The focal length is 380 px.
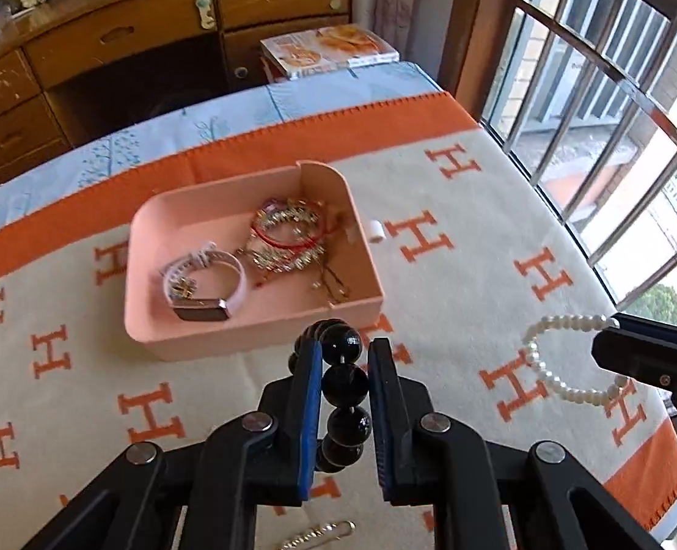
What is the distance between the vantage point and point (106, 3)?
0.552 metres

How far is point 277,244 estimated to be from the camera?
0.283m

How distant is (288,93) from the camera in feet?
1.392

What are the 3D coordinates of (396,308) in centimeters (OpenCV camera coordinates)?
(4.5, 2.6, 28.9)

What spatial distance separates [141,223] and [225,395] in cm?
15.1

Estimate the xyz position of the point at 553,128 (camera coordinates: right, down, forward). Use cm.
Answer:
(85.5, -57.1, 122.8)

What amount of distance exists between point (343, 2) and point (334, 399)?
97.4 cm

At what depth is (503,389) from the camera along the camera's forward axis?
256 mm

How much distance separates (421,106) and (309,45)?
40.5 centimetres

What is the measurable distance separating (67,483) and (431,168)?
440 millimetres

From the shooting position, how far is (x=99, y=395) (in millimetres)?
243

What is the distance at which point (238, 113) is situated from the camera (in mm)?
404

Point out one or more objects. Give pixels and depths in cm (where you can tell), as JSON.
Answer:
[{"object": "pearl bracelet", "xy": [551, 377]}, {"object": "pink tray", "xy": [170, 222], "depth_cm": 30.4}, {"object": "gold safety pin", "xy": [315, 536], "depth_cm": 20.5}, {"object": "white watch", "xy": [203, 285], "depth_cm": 29.2}, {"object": "barred window", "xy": [676, 56]}, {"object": "black bead bracelet", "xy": [341, 381]}]

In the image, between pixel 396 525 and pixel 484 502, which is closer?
pixel 484 502

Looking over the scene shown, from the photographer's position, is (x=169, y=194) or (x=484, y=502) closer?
(x=484, y=502)

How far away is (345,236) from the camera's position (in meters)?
0.295

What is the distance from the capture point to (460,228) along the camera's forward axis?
326 mm

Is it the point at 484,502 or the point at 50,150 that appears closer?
the point at 484,502
